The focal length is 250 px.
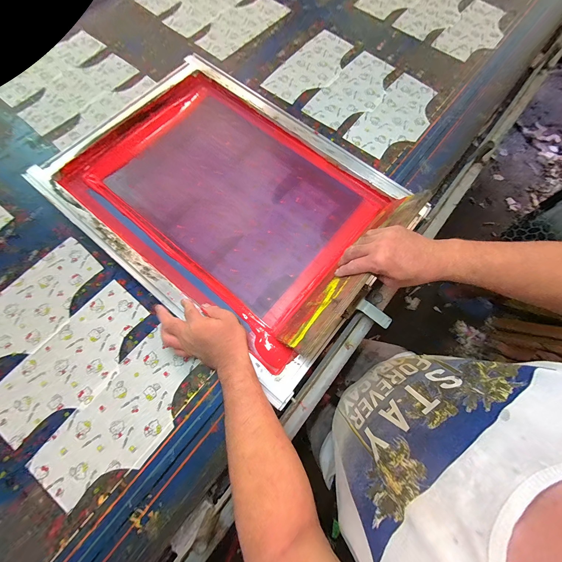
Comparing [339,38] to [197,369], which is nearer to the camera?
[197,369]

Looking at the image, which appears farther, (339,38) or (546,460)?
(339,38)

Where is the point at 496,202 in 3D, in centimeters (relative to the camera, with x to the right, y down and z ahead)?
(156.8, -57.3, 180.0)

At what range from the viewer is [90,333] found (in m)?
0.485

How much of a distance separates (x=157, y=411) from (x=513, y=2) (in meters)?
1.646

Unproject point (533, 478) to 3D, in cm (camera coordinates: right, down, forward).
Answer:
(18.0, 14.1, 17.7)

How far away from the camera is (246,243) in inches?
21.45

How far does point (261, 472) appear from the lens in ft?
0.978

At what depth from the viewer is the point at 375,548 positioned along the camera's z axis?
216mm

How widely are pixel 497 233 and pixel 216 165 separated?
6.383 feet

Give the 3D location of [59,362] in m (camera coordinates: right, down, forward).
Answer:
(-0.418, 0.153, 0.467)

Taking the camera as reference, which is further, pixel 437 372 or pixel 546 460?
pixel 437 372

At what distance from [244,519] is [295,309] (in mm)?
304

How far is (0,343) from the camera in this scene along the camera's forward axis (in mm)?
482

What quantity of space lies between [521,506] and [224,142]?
758 mm

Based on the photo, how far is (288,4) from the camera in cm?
84.5

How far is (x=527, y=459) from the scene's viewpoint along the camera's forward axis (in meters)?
0.187

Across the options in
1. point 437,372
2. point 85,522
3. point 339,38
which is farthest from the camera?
point 339,38

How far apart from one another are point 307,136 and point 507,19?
2.952 feet

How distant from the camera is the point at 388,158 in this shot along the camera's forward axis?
0.630m

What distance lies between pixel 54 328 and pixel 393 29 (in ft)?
4.155

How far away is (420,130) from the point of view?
0.661 metres

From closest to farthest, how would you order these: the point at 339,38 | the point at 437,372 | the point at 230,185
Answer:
1. the point at 437,372
2. the point at 230,185
3. the point at 339,38
